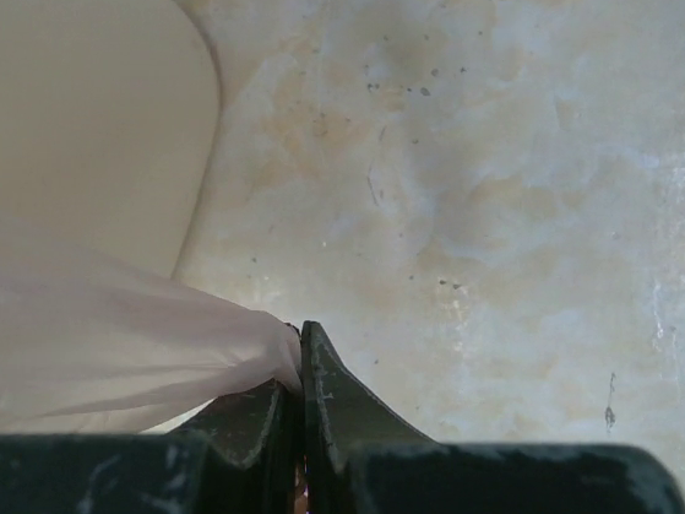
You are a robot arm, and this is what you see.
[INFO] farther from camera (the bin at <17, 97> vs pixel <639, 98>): The bin at <17, 97>.
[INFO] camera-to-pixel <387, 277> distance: 224 mm.
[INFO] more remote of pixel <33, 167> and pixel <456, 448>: Pixel <33, 167>.
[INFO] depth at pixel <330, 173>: 221 mm.
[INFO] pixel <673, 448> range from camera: 201 mm.
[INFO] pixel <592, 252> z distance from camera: 194 mm.
